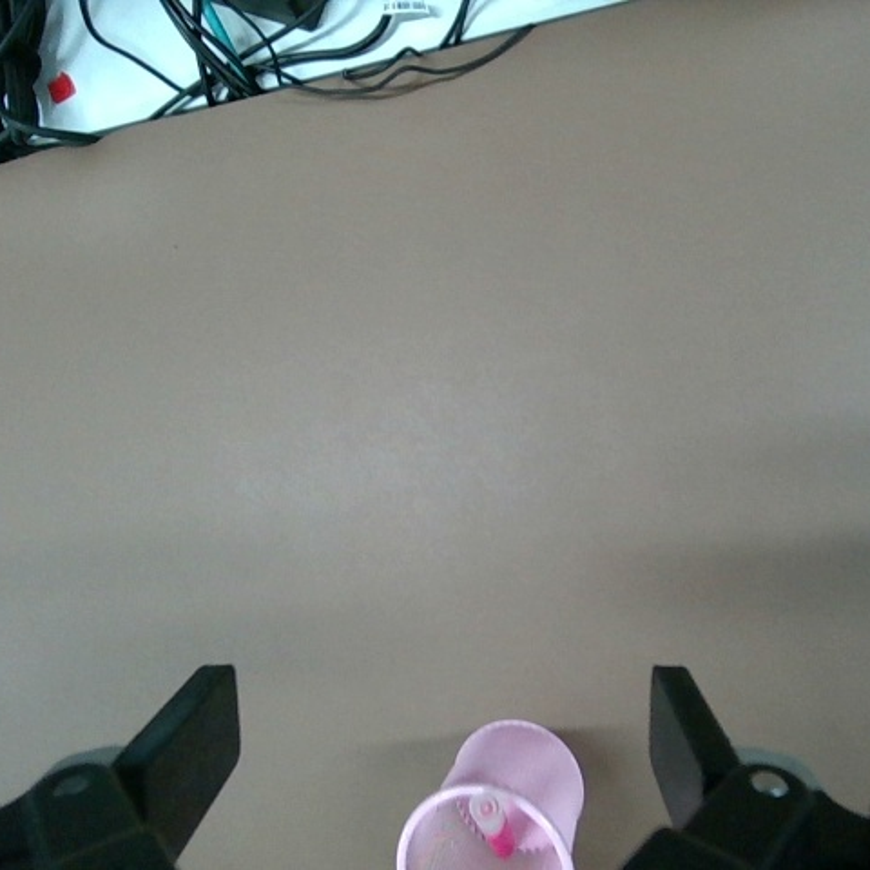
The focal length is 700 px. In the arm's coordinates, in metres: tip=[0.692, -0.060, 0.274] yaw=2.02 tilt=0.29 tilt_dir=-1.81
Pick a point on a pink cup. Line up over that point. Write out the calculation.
Pink cup: pixel (513, 798)
Spot straight below the gripper: (577, 583)
Offset right in the picture ≈ -0.022 m
Offset up in the picture ≈ -0.095 m
Picture right, in the arm's axes = (cos(yaw), sin(yaw)) = (cos(2.02), sin(2.02)) = (-0.434, 0.901)
Picture up, in the arm's axes = (-sin(yaw), cos(yaw)) = (-0.901, -0.434)
Move = offset right × picture right + offset up × picture up = -0.022 × (-0.434, 0.901) + (-0.095) × (-0.901, -0.434) = (0.095, 0.021) m
Goal = tip + move = (0.692, -0.060) + (0.095, 0.021) = (0.787, -0.039) m
Distance to move = √(0.095² + 0.021²) = 0.097 m
Already lined up (within 0.02 m)? 0.097 ≥ 0.02, so no
